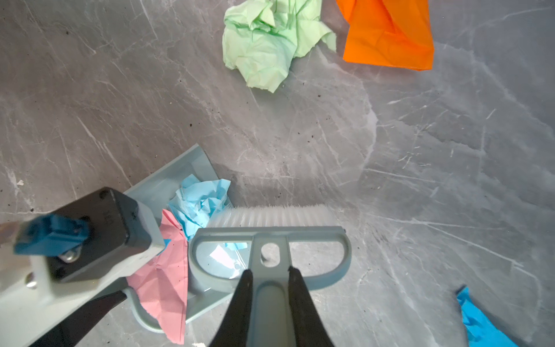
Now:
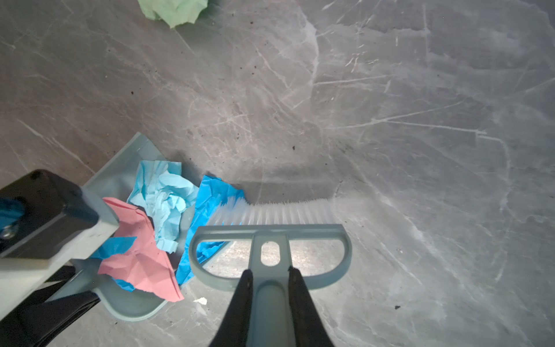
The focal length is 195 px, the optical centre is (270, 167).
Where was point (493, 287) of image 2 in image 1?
out of view
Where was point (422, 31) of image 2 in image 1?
[478, 151]
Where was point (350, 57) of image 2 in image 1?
[404, 154]
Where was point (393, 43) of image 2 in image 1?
[448, 153]
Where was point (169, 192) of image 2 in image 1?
moved
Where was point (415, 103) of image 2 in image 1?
[458, 216]
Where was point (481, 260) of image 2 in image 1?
out of view
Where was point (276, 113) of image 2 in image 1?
[321, 185]
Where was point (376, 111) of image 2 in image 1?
[418, 212]
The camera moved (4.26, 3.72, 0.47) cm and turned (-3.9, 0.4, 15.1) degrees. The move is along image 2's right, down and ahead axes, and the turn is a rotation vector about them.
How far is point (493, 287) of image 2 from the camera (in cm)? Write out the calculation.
Same point in image 1: out of view, so can't triangulate
Depth ≈ 17.7 cm
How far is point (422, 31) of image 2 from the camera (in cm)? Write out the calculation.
Same point in image 1: (478, 151)
Lens distortion: small, but non-square pixels can throw off triangulation
Depth ≈ 17.0 cm
